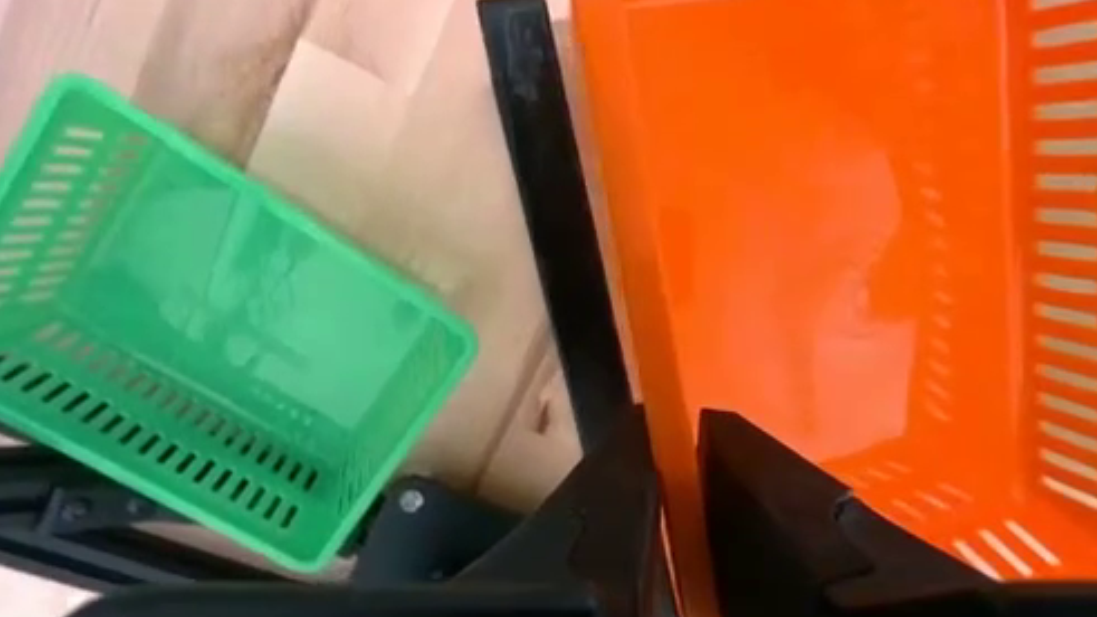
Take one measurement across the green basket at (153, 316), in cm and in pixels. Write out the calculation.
Physical span ≈ 11.1 cm
Opposite edges: (108, 475), (276, 195)
Span in pixels = √((276 - 108)² + (475 - 195)²) = 327 px
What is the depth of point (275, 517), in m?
0.27
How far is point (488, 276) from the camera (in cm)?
30.3
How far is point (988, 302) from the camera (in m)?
0.22
